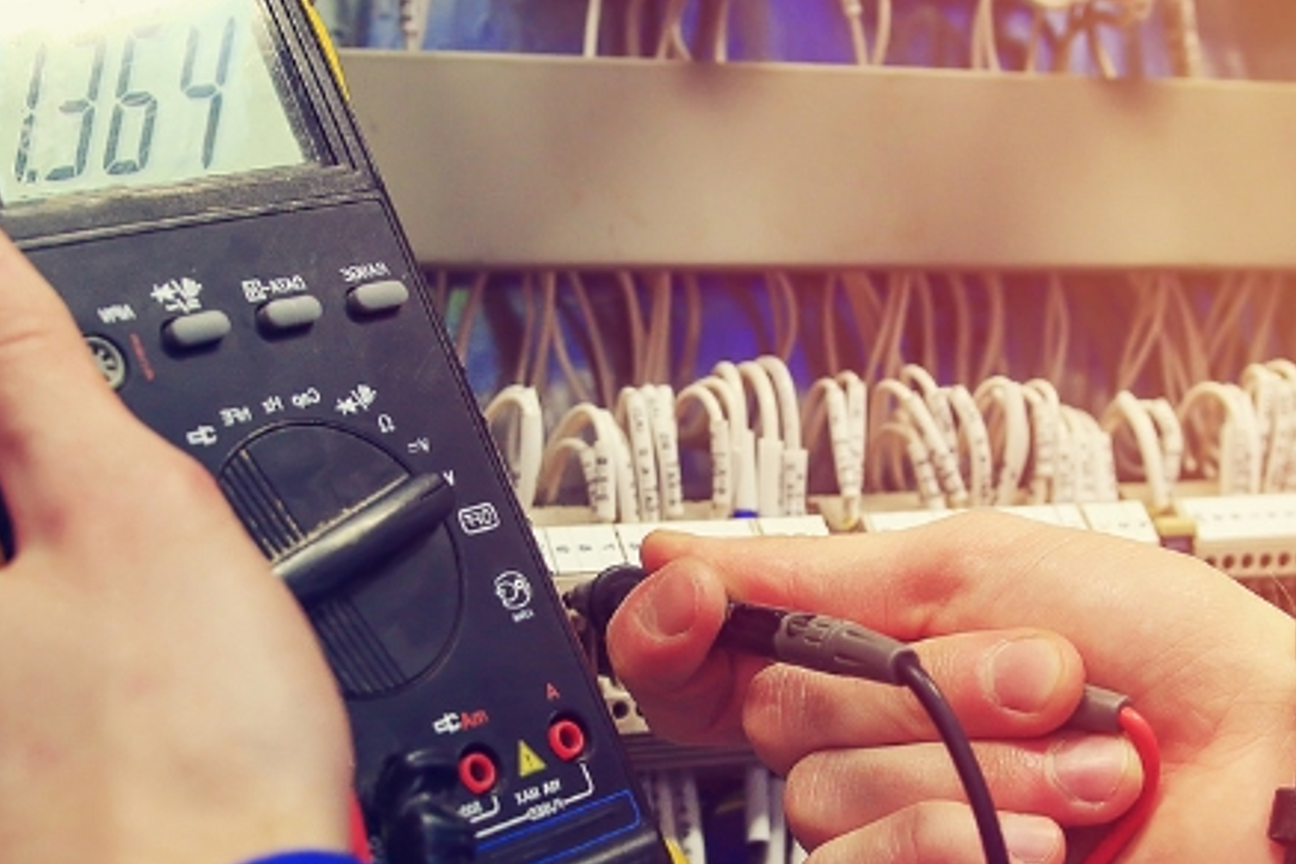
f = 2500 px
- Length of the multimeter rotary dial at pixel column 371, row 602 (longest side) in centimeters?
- ~4.5 centimetres
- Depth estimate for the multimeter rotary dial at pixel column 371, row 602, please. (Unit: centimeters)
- ~39.0 centimetres
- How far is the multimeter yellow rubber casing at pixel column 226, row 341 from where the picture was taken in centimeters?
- ~39.4 centimetres
